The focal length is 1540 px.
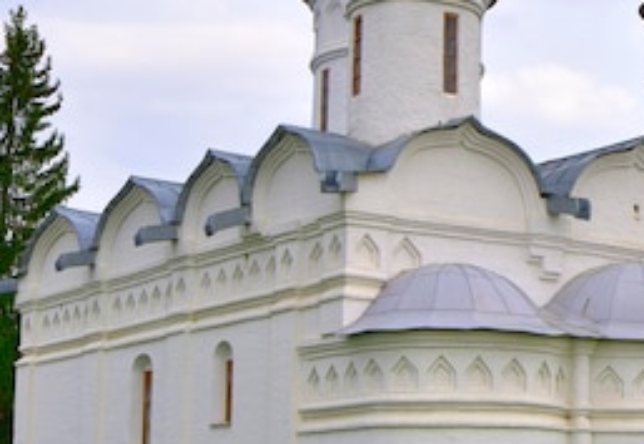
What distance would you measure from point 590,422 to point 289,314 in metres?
3.71

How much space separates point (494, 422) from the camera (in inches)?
640

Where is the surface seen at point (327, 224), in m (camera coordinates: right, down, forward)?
(0.06, 0.03, 17.66)

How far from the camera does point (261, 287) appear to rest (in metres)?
18.8

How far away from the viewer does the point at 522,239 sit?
18.5m

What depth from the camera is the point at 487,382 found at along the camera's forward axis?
1637 cm

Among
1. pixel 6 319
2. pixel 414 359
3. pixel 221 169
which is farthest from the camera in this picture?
pixel 6 319

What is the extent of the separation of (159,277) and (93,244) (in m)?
2.16

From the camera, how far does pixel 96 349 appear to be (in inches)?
892

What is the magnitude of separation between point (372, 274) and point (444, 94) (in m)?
3.36

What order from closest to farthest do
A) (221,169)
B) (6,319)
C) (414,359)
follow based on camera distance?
(414,359) < (221,169) < (6,319)

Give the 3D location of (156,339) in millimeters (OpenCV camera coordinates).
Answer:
(-2200, 1583, 21007)

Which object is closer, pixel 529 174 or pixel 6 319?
pixel 529 174

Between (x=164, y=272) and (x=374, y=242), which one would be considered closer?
(x=374, y=242)

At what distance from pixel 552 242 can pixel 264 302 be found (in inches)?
140

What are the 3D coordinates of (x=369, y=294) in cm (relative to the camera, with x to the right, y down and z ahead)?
(53, 82, 1732)

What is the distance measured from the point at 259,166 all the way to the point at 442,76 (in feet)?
8.82

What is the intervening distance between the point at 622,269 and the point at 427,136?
9.11 feet

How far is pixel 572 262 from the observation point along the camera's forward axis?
742 inches

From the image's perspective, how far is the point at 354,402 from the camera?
54.5 ft

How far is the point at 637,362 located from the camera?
55.6 feet

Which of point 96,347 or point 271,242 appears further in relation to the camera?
point 96,347

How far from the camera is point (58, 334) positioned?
24155mm
